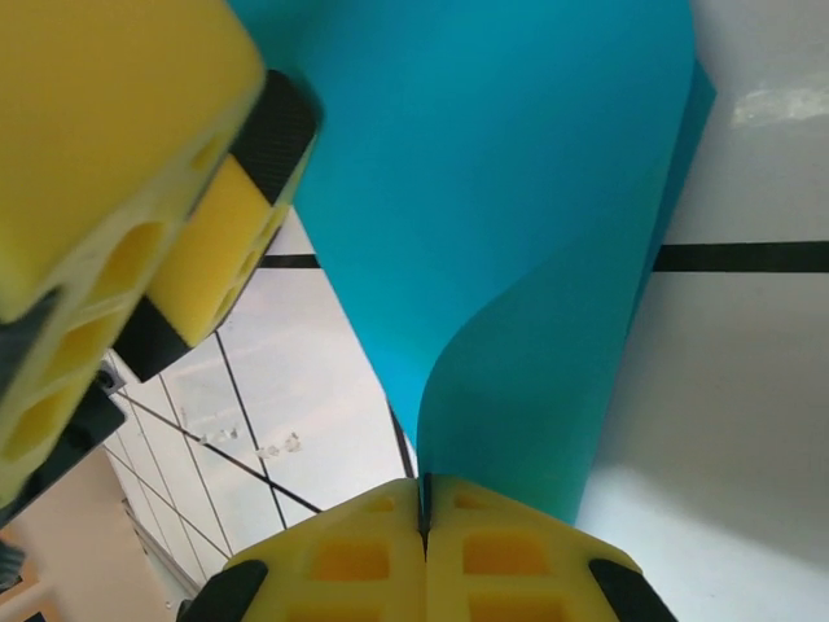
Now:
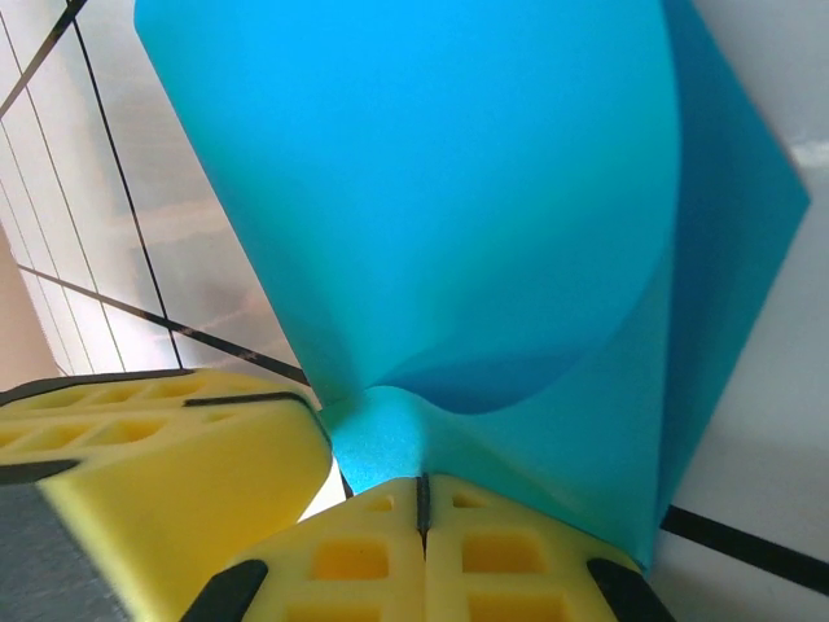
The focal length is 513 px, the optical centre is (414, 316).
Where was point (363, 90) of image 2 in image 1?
out of view
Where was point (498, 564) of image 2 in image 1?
on the gripper
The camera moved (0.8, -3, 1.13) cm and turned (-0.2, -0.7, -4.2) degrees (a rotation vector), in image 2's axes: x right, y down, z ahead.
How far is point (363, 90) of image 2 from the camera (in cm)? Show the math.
In image 1: out of view, so can't triangulate
Depth: about 7.3 cm
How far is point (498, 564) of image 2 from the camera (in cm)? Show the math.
In image 1: it moves with the camera, so can't triangulate
Depth: about 7.2 cm
